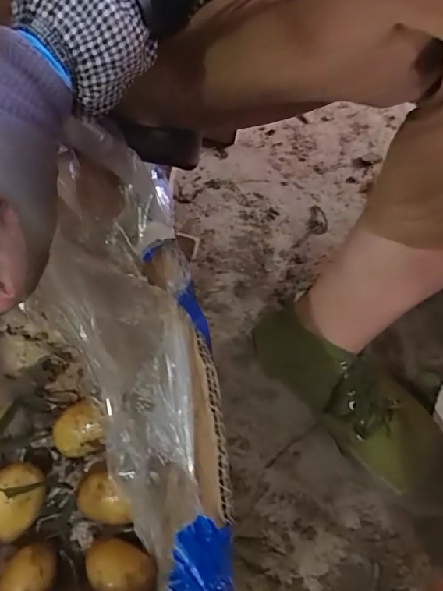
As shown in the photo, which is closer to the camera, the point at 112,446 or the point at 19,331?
the point at 112,446

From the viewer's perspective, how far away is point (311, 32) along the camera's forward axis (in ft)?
0.818

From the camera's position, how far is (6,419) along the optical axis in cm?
43.9

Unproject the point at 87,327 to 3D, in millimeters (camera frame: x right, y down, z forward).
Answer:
(-120, 28, 410)

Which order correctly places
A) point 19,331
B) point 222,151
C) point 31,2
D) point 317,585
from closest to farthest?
1. point 31,2
2. point 317,585
3. point 19,331
4. point 222,151

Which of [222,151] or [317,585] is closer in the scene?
[317,585]

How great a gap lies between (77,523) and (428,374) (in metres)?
0.395

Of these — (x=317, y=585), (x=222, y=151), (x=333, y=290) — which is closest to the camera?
(x=333, y=290)

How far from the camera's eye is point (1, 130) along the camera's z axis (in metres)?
0.224

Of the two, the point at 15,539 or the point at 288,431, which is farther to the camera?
the point at 288,431

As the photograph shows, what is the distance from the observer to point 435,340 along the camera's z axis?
1.742ft

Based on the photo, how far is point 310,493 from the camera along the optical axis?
0.475 m

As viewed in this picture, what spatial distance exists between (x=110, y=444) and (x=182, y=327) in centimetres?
20.0

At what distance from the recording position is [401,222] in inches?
11.92

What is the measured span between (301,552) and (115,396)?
0.233 metres

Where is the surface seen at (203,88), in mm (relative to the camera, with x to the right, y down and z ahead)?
(-12, -139, 316)

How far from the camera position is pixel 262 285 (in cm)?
56.9

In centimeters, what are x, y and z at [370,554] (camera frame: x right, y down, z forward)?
(13.8, 24.3, 45.1)

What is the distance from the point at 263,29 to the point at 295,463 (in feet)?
1.296

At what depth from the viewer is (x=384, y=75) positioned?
0.236 metres

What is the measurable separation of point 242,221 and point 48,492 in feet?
1.264

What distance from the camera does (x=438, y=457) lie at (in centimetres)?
48.2

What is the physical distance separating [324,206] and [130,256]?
39.5cm
